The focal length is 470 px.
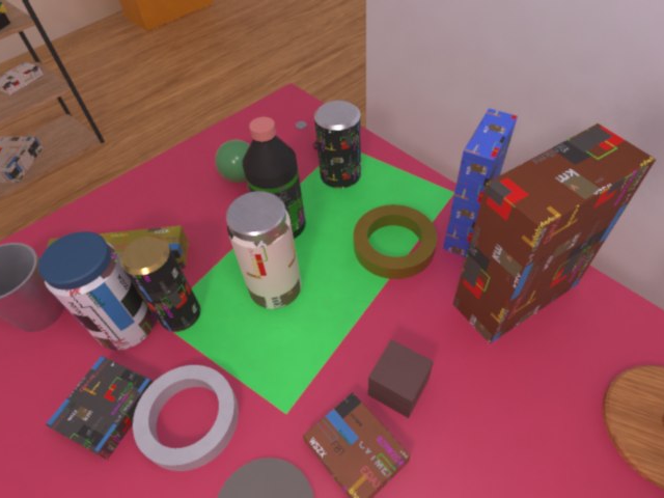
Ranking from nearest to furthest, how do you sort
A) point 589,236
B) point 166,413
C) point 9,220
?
point 589,236 < point 166,413 < point 9,220

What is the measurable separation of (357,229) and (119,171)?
5.333ft

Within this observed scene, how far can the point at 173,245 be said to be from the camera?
0.65m

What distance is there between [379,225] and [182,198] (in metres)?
0.32

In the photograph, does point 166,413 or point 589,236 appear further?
point 166,413

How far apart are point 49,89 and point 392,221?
1.78 metres

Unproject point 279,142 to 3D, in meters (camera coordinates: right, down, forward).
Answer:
(-0.064, -0.132, 0.589)

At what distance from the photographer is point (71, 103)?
2.31m

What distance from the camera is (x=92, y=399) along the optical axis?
1.747 ft

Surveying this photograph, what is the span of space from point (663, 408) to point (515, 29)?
1.948ft

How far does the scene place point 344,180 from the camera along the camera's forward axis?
2.401ft

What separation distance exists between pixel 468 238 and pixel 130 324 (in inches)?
17.12

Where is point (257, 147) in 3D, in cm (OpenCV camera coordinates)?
(-9.0, -12.3, 58.0)

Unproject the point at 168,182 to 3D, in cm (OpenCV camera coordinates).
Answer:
(-26.7, -11.0, 78.3)

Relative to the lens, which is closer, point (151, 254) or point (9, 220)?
point (151, 254)

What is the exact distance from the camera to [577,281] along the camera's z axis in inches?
23.82

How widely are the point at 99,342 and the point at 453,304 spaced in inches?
17.84

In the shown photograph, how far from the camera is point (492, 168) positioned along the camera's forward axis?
1.724 feet

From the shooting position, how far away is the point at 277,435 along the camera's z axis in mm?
522

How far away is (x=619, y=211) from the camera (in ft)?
1.63

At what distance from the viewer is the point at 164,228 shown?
668 mm

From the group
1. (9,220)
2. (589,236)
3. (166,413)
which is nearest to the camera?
(589,236)
